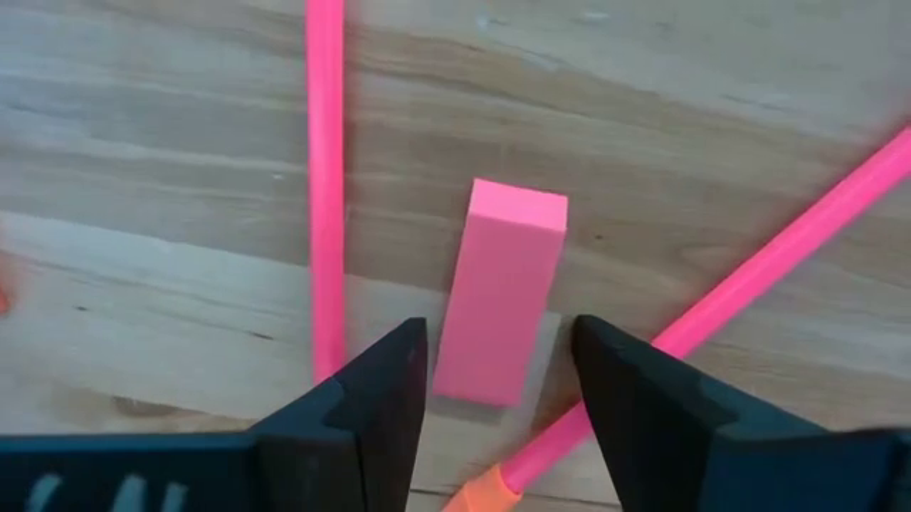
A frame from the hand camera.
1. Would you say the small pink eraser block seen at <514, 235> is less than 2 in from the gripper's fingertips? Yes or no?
Yes
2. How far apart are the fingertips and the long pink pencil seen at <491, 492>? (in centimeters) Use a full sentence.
The Euclidean distance from the gripper fingertips to the long pink pencil seen at <491, 492> is 3.9 cm.
